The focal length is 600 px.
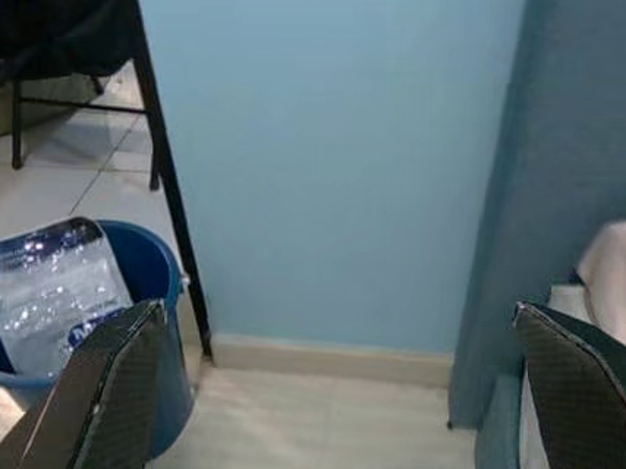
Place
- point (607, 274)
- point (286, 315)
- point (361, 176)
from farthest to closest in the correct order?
1. point (286, 315)
2. point (361, 176)
3. point (607, 274)

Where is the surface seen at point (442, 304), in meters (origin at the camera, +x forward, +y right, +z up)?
(0.839, 0.179, -0.097)

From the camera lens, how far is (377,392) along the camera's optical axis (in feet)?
3.104

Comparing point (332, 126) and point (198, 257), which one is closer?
point (332, 126)

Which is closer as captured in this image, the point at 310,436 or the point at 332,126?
the point at 332,126

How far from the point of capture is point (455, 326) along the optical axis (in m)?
0.865

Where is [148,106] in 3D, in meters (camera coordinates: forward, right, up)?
(0.710, -0.195, 0.152)

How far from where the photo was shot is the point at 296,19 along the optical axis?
60.0cm

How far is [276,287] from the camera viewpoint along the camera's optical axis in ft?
2.852

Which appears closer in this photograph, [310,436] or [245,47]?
[245,47]

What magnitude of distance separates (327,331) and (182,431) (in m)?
0.267

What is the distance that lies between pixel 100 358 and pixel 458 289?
768mm

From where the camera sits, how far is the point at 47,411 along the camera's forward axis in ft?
0.251

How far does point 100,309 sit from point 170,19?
0.421m

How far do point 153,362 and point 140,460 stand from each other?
0.053ft

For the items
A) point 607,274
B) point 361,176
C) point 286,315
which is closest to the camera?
point 607,274

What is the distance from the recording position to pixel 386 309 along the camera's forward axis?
865mm

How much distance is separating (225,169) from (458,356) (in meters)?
0.417

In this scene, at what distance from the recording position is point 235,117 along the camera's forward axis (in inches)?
27.22

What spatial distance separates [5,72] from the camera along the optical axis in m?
1.045

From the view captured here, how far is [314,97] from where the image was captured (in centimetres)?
65.6

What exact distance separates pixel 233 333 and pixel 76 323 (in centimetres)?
24.4

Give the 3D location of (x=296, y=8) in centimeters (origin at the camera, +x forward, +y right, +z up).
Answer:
(59.2, -1.6, 22.2)
